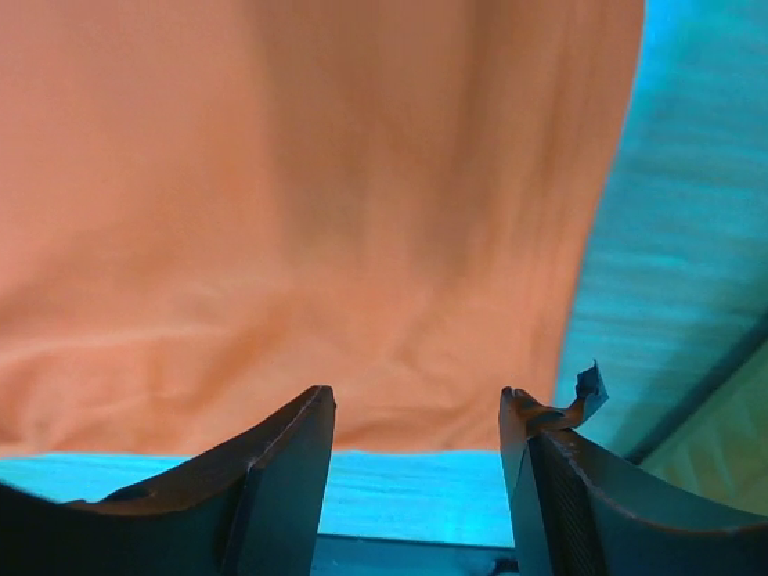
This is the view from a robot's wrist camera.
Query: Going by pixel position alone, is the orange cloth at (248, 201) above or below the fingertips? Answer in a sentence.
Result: The orange cloth at (248, 201) appears above the fingertips in the image.
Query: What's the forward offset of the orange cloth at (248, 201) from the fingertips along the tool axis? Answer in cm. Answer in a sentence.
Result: That'd be 6.0 centimeters.
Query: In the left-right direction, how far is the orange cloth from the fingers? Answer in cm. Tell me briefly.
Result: Maybe 5.4 centimeters left.
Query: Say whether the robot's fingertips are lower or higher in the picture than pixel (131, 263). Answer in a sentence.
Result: In the picture, the robot's fingertips appear lower than pixel (131, 263).
